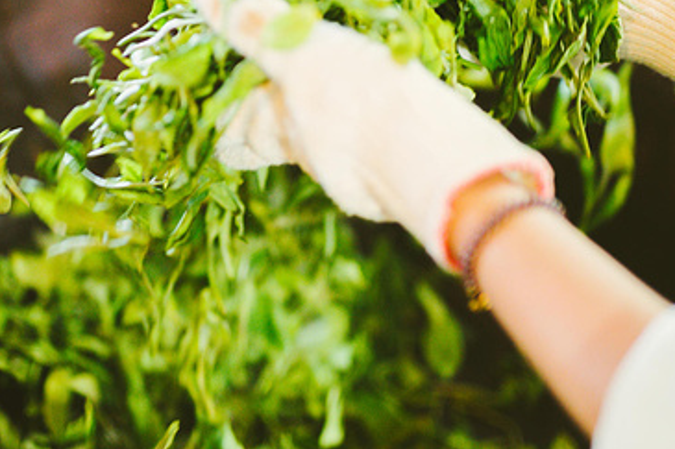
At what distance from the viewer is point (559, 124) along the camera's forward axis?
0.86 metres

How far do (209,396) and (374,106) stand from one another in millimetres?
418

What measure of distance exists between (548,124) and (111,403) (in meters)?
0.54

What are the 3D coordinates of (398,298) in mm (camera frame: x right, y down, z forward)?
(71, 88, 1096)

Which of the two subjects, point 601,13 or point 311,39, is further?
point 601,13

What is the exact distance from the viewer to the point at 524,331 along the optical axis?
488 millimetres

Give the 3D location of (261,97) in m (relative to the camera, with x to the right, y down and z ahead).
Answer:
(-0.05, -0.08, 0.54)

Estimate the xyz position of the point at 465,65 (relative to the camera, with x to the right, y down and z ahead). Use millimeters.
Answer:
(92, -117, 658)

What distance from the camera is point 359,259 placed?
1081mm

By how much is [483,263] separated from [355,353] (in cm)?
56

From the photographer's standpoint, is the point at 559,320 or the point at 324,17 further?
the point at 324,17

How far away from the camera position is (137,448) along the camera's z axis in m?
0.89

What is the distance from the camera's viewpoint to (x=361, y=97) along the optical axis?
1.68 feet

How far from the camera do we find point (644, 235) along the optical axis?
3.06 feet

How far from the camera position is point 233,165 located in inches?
23.2

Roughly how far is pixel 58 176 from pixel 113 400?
1.19ft

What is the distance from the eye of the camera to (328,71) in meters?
0.51

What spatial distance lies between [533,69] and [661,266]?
0.35 m

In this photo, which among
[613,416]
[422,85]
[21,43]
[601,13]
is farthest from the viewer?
[21,43]

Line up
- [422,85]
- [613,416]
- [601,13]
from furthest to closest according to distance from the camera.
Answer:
1. [601,13]
2. [422,85]
3. [613,416]

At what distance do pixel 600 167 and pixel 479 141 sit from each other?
1.59 ft

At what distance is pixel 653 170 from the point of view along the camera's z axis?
0.90m

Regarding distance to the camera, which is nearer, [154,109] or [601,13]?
[154,109]
